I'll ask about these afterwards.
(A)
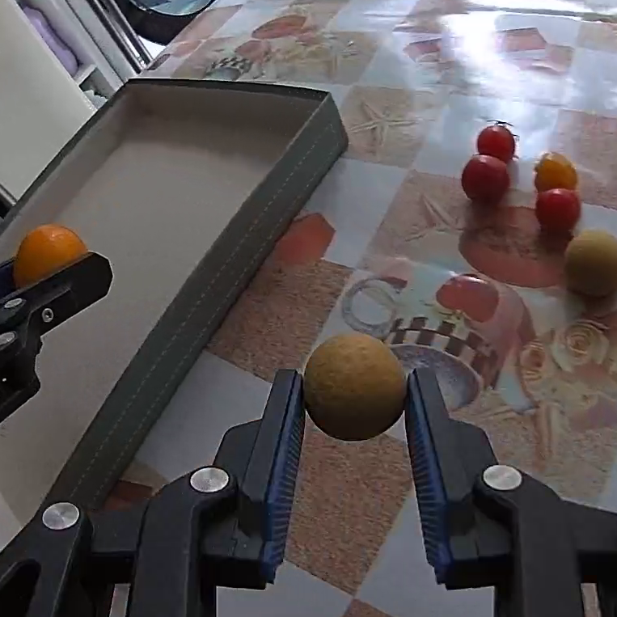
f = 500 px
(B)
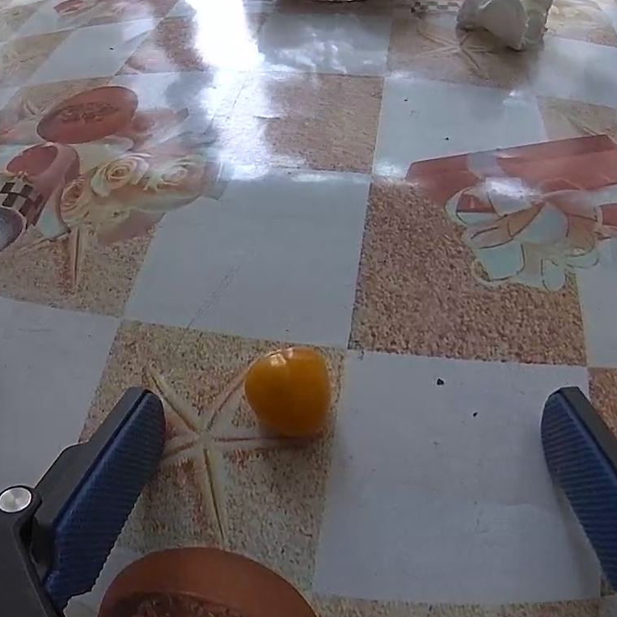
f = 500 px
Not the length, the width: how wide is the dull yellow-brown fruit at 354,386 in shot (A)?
1 inch
